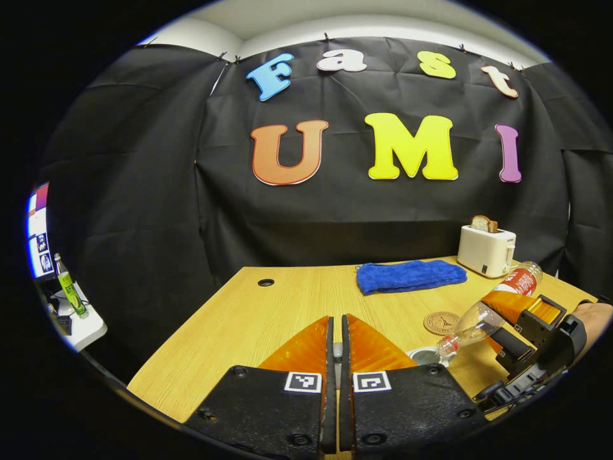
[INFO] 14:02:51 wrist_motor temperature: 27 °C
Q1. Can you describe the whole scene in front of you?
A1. A light wooden table stands before a black curtain decorated with colourful letters spelling 'Fast UMI'. On the table are a folded blue cloth, a white toaster with bread in it and a round brown disc, while a second gripper with orange fingers is by a clear bottle with a red label on the right. My own gripper's orange fingers are at the bottom, and a small white table with a green bottle is at the far left.

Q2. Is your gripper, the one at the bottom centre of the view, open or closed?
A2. It is closed, or very nearly so.

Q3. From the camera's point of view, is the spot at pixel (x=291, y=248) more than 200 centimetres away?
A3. nope

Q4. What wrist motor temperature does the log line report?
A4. It reports 27 °C.

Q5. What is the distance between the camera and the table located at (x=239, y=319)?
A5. 40.1 centimetres

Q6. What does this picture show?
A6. It shows a fisheye view over a wooden table with a blue cloth, a white toaster and a plastic bottle on or above it, in front of a black backdrop with colourful letters.

